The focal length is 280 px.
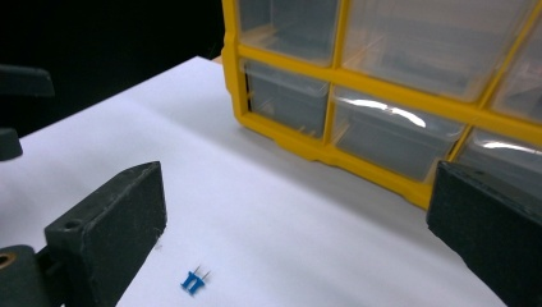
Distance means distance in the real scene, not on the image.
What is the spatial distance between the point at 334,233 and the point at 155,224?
0.214 m

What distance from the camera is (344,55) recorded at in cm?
25.4

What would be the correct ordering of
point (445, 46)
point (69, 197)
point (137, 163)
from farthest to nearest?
point (137, 163) → point (69, 197) → point (445, 46)

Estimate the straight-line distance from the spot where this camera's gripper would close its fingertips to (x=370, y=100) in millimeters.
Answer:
173

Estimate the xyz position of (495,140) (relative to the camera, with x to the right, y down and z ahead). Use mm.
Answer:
(169, -10, 207)

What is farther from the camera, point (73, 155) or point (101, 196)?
point (73, 155)

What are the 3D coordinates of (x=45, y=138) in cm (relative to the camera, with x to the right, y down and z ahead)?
(-32.4, -2.1, 39.6)

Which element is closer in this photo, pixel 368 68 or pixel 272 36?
pixel 368 68

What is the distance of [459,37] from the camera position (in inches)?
7.65

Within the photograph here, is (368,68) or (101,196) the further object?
(368,68)

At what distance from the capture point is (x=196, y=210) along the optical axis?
29.4 cm

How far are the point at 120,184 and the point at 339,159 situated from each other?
27.0 cm

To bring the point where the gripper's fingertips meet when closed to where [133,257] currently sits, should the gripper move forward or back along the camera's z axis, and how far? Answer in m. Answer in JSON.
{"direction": "back", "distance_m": 0.038}

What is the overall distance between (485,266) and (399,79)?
19.6 cm

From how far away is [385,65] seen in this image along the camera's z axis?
0.780 ft

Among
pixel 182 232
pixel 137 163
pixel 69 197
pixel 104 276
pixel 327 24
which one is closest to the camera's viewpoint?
pixel 104 276

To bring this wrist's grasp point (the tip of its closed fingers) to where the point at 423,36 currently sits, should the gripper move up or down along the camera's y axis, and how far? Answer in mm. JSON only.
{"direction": "up", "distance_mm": 95}

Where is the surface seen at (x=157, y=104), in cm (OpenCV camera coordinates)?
(-18.5, -8.1, 45.6)

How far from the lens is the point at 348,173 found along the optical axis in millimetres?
327

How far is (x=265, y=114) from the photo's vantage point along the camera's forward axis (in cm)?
37.0

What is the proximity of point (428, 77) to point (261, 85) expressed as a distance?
0.608 ft

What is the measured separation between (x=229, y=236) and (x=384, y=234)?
0.487 ft

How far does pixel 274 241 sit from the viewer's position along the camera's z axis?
264 mm

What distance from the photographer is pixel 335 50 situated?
252 millimetres

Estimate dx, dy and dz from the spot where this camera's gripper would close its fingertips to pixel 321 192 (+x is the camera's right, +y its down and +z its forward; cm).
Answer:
(4.7, 3.7, 19.4)

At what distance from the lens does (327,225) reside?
0.901 ft

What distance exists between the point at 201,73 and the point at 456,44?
1.435ft
